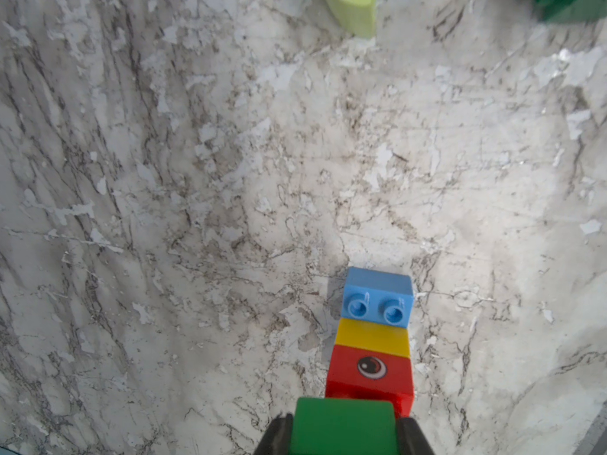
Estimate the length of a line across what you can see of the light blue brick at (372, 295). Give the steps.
Actual span ≈ 3.1 cm
Edges: (344, 291), (413, 303)
Span in pixels = √((413 - 344)² + (303 - 291)²) = 70 px
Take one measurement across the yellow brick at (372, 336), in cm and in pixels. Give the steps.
Actual span ≈ 3.0 cm
Edges: (338, 330), (409, 343)
Span in pixels = √((409 - 338)² + (343 - 330)²) = 72 px
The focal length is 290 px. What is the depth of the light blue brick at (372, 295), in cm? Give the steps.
Distance = focal length · actual span / span in pixels = 290 · 3.1 / 70 = 12.8 cm
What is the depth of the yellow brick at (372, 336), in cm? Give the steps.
Distance = focal length · actual span / span in pixels = 290 · 3.0 / 72 = 12.1 cm
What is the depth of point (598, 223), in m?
0.126
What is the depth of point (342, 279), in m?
0.154
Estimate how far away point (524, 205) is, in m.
0.128
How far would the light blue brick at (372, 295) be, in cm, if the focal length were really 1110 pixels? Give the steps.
Distance = focal length · actual span / span in pixels = 1110 · 3.1 / 70 = 49.2 cm
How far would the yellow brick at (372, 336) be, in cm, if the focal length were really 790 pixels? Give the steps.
Distance = focal length · actual span / span in pixels = 790 · 3.0 / 72 = 32.9 cm
